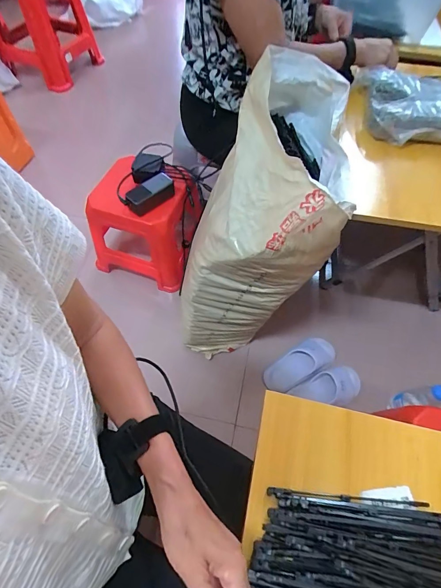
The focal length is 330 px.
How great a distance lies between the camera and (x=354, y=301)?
1079 mm

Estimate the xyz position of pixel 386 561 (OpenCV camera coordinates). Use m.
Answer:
(0.163, 0.262, 0.328)

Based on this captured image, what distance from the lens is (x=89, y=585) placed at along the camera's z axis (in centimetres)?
34.4

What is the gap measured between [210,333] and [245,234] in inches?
15.48

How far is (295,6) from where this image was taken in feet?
2.291

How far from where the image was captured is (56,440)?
0.814 ft

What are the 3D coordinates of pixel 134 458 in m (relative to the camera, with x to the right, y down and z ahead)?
(-0.085, 0.162, 0.330)

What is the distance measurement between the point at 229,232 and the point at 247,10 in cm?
44.0

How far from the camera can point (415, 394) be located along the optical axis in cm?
88.5

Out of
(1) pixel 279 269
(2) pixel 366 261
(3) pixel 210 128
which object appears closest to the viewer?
(1) pixel 279 269

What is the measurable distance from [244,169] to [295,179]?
0.133 metres

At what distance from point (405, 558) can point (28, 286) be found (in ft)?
1.401

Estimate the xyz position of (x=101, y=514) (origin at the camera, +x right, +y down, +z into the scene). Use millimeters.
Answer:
(-112, 208, 315)

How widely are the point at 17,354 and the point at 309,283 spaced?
3.398 ft

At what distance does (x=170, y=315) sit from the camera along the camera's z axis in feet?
3.687

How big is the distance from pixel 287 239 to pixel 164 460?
1.212 feet

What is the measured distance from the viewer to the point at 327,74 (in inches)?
26.99

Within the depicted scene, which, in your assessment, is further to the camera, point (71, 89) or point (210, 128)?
point (71, 89)

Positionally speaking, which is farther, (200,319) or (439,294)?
(439,294)

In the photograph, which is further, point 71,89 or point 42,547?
point 71,89

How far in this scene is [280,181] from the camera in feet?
1.730

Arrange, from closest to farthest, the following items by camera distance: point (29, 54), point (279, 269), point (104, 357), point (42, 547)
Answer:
point (42, 547) → point (104, 357) → point (279, 269) → point (29, 54)

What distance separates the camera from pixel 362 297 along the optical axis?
108.8cm
